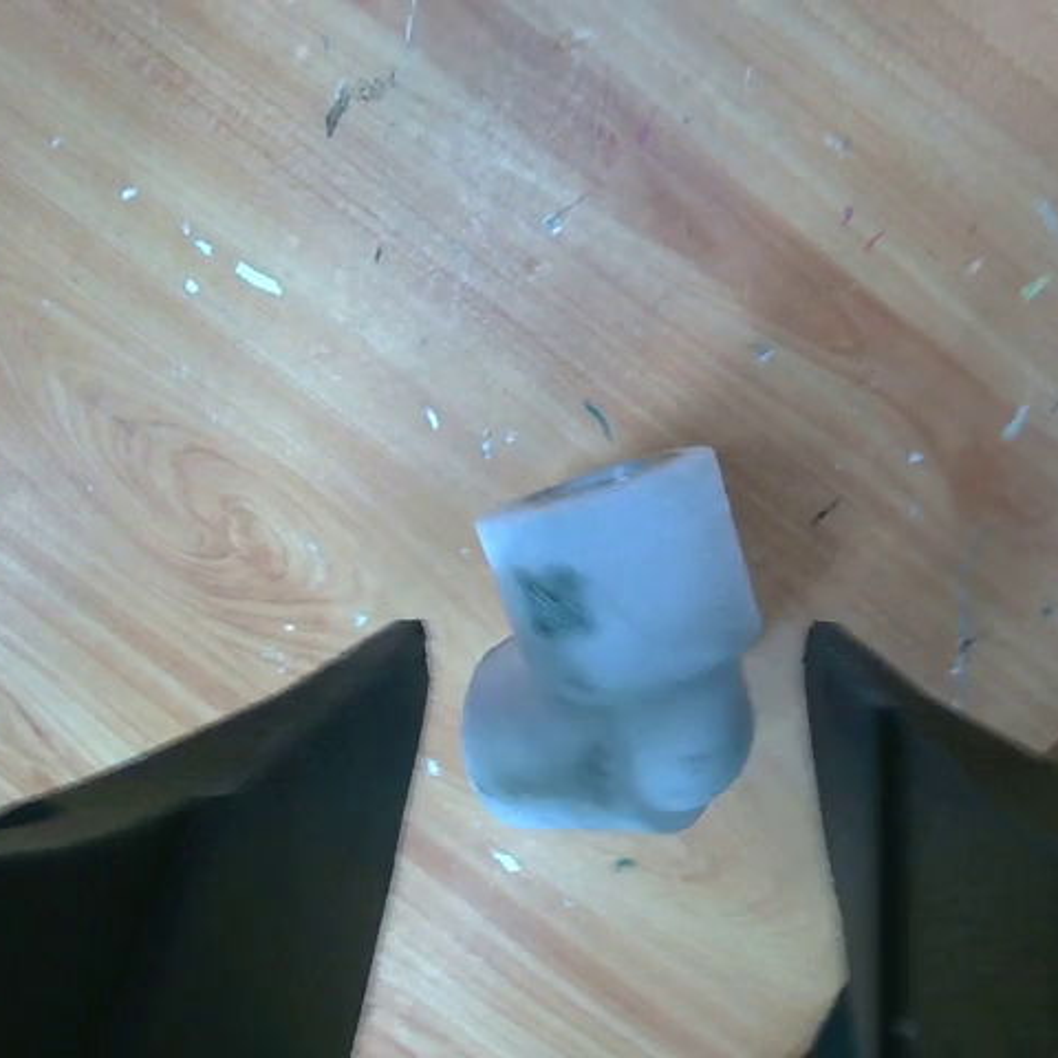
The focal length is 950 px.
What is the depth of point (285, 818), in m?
0.09
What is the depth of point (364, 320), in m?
0.16
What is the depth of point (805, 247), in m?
0.14
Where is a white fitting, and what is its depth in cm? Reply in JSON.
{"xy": [609, 721], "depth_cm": 13.2}
